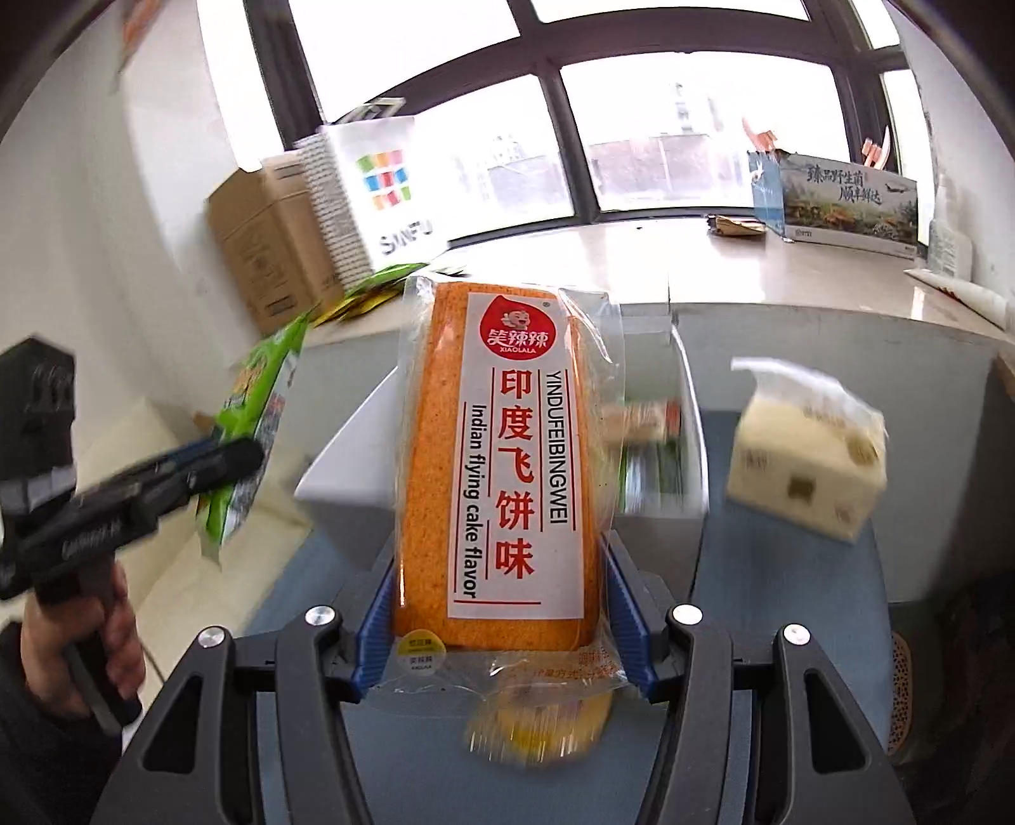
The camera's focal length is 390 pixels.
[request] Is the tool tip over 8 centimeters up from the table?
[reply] Yes.
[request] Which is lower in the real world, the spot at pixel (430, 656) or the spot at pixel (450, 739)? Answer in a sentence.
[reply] Of the spot at pixel (430, 656) and the spot at pixel (450, 739), the spot at pixel (450, 739) is lower.
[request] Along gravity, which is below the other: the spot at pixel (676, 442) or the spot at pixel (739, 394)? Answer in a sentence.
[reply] Of the spot at pixel (676, 442) and the spot at pixel (739, 394), the spot at pixel (739, 394) is lower.
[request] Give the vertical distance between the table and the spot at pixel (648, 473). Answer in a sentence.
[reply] The spot at pixel (648, 473) is 5.7 centimeters above the table.
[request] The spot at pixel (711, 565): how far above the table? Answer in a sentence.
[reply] Measured up from the table, the spot at pixel (711, 565) is at 0.0 centimeters.
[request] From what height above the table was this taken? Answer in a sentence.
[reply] The lens's height over the table is 27.1 centimeters.
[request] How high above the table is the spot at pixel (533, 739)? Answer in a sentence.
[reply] Relative to the table, the height of the spot at pixel (533, 739) is 1.8 centimeters.
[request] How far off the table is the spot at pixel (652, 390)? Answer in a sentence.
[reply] The spot at pixel (652, 390) is 5.8 centimeters above the table.
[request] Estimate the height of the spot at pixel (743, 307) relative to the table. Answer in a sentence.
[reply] Relative to the table, the height of the spot at pixel (743, 307) is 12.0 centimeters.
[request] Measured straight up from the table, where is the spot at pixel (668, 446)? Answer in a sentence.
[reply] Measured up from the table, the spot at pixel (668, 446) is at 6.8 centimeters.
